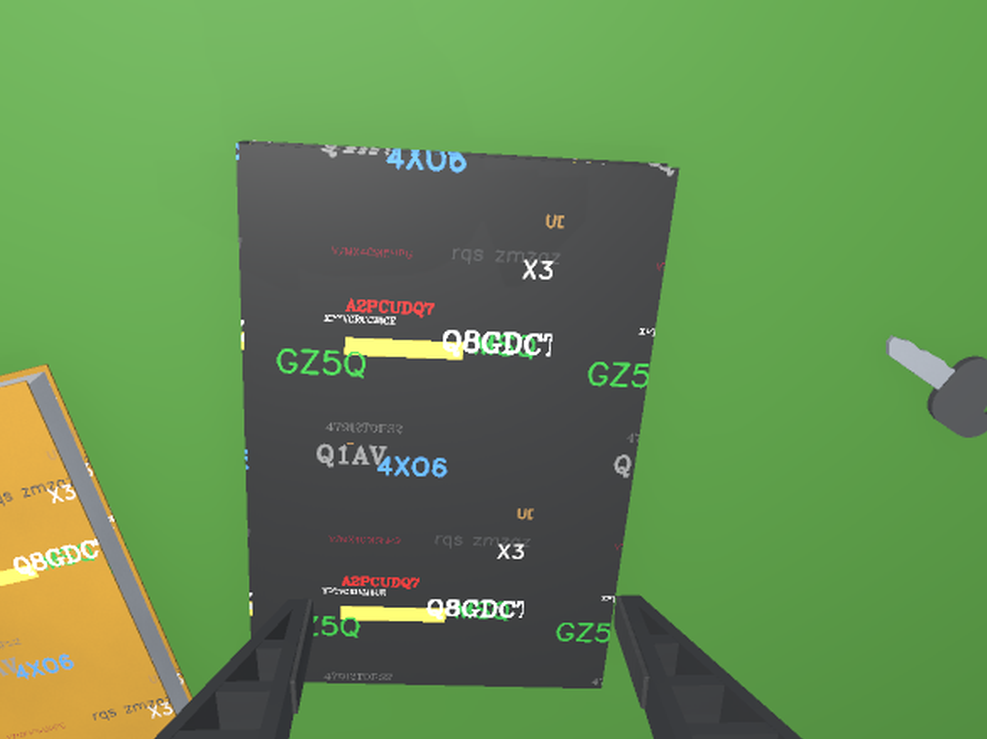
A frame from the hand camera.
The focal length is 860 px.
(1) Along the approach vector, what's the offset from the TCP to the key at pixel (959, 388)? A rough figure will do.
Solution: ~0.13 m.
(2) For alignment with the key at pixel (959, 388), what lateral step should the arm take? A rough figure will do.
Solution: 0.17 m right.
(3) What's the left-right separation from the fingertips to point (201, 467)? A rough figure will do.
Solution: 0.09 m left.
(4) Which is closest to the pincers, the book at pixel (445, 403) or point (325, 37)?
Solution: The book at pixel (445, 403).
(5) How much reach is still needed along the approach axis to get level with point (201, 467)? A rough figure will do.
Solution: ~0.13 m.
